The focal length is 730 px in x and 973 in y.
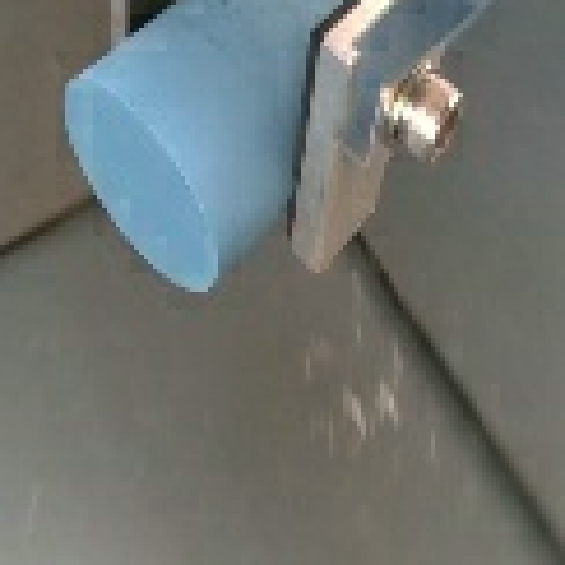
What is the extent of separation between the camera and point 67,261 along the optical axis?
33.2 centimetres

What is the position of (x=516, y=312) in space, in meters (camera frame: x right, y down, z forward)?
(0.095, 0.009, 0.314)

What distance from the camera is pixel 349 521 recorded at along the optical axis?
0.304m

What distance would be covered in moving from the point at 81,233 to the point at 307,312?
4.38 inches

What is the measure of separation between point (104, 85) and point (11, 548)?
0.653ft

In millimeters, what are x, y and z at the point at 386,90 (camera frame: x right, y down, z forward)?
(16, -22, 114)

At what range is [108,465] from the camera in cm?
29.7

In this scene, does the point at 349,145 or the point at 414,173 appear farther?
the point at 414,173

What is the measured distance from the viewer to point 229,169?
127mm

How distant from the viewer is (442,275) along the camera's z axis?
0.329 meters

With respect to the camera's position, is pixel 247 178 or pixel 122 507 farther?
pixel 122 507

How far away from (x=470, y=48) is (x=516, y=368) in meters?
0.105

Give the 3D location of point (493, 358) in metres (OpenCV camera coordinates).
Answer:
(0.087, 0.024, 0.317)

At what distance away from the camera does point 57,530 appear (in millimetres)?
284

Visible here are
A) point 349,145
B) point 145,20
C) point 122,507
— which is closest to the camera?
point 349,145

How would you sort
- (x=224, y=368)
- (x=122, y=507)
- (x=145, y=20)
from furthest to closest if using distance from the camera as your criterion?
(x=224, y=368) > (x=122, y=507) > (x=145, y=20)

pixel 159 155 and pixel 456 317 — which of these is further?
pixel 456 317

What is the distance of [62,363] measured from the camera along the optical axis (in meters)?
0.312

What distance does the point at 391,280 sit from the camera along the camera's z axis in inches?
13.37

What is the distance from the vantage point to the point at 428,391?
0.333 metres

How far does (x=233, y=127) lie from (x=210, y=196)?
11mm

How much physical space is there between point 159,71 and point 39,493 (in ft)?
0.659

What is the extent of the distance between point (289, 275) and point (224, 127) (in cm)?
22.0
